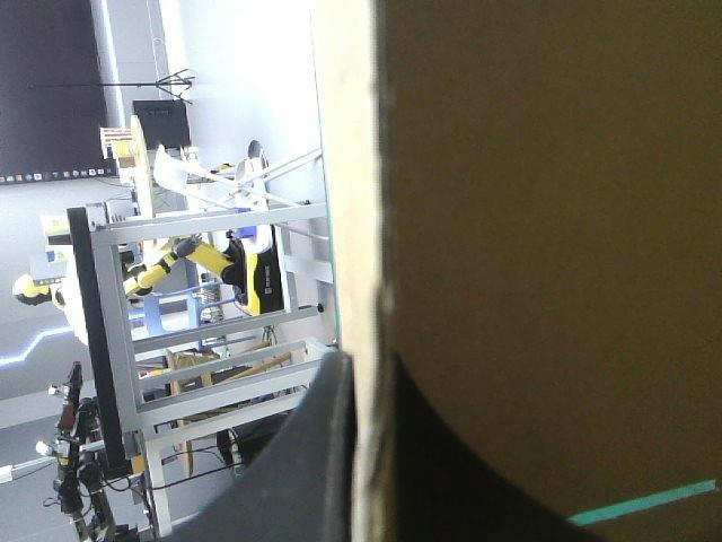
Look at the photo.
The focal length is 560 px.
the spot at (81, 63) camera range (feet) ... 13
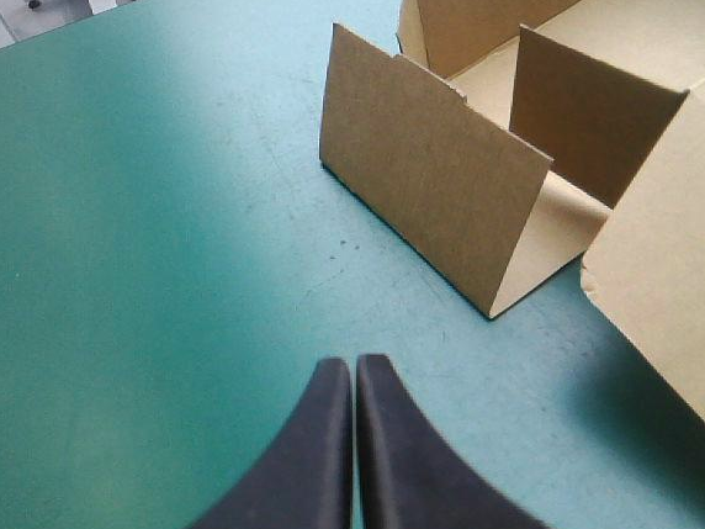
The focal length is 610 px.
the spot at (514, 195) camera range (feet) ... 1
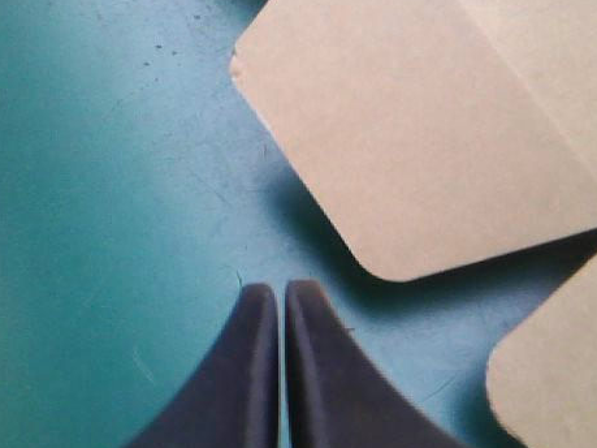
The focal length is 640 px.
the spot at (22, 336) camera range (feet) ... 1
